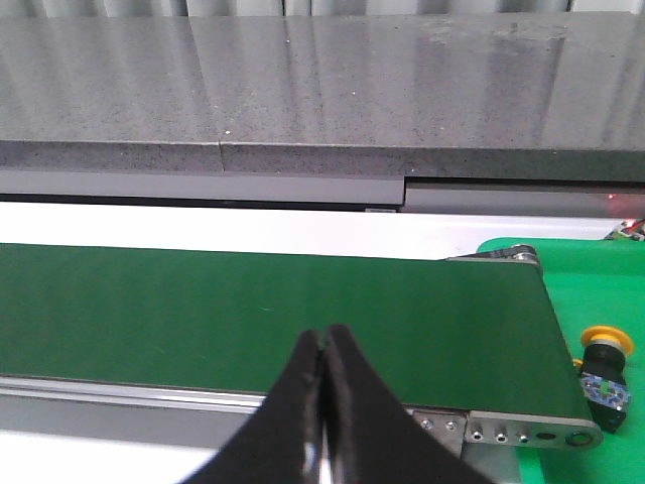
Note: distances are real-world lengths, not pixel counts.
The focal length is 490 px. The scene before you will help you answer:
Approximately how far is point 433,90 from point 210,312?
472 mm

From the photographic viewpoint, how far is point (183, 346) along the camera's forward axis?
37.2 cm

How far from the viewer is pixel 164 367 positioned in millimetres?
357

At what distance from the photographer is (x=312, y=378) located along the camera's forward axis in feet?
0.290

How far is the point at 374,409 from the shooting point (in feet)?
0.256

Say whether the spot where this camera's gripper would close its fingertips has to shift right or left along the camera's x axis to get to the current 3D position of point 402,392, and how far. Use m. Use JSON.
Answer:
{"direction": "right", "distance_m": 0.052}

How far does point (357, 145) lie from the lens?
1.875ft

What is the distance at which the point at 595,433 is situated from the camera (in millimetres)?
307

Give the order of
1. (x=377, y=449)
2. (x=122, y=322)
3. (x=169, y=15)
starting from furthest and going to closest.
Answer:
(x=169, y=15) > (x=122, y=322) > (x=377, y=449)

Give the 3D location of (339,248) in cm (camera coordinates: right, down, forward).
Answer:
(2.3, 2.1, 57.4)

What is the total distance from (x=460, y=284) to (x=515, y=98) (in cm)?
36.3

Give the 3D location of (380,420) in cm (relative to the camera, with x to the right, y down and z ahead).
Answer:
(0.9, 2.9, 7.5)

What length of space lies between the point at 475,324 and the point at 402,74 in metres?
0.494

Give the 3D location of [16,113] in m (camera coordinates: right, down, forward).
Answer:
(-0.414, -0.160, 0.684)

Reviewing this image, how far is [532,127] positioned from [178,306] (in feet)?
1.468

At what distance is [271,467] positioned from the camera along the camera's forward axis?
64 mm

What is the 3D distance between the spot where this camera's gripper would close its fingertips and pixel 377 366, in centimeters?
24.5

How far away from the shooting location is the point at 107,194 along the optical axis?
0.665m

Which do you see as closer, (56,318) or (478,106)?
(56,318)

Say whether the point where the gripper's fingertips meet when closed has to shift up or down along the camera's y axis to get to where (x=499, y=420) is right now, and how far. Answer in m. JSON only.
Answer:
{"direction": "down", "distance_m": 0.087}

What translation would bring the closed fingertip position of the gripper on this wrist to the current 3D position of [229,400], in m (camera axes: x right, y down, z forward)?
(-0.064, 0.084, 0.224)

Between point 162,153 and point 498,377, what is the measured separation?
452 mm

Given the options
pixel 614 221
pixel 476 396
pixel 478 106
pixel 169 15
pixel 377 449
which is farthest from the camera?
pixel 169 15

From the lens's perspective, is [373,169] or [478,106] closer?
[373,169]

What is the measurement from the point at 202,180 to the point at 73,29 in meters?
0.660

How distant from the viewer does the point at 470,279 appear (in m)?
0.417

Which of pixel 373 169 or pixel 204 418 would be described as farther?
pixel 373 169
